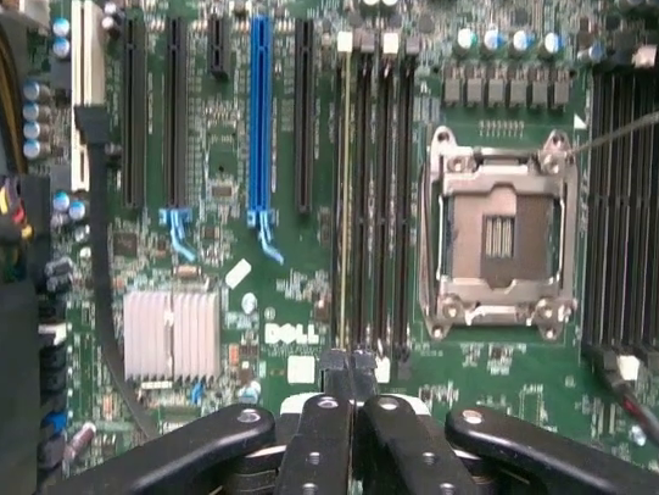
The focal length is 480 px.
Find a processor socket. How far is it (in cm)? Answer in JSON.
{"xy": [498, 207], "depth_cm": 23.2}
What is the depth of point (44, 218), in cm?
22.7
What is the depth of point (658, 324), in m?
0.23
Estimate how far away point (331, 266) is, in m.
0.24
